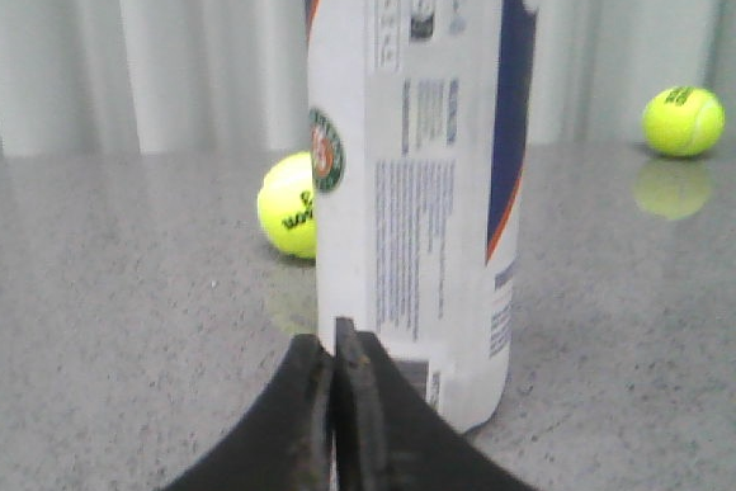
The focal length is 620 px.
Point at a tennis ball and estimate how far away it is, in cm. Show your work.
Position in the image: (683, 119)
Endpoints: (683, 86), (683, 155)
Size in pixels = 155 − 86 = 69 px
Physical size ≈ 6.2 cm
Depth = focal length × physical size / size in pixels = 620 × 6.2 / 69 = 55.7 cm
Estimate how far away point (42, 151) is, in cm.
66.2
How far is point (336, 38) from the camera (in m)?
0.184
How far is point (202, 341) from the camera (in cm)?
31.2
